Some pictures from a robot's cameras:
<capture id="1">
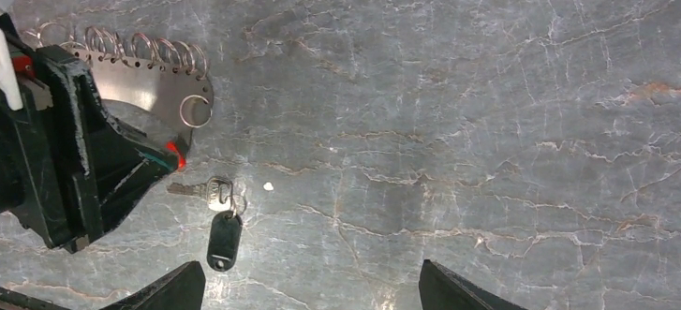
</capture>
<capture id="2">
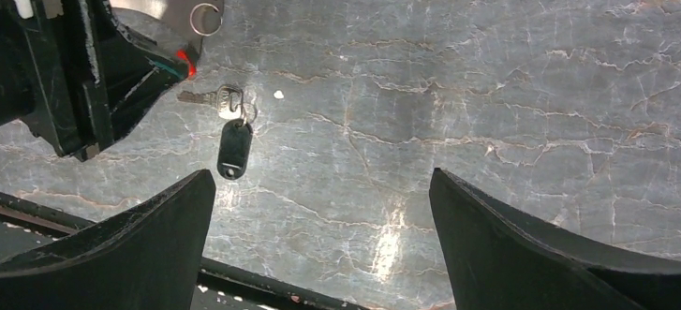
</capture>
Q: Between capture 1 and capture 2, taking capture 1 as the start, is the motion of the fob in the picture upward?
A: yes
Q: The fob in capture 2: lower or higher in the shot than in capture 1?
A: higher
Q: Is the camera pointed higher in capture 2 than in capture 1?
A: no
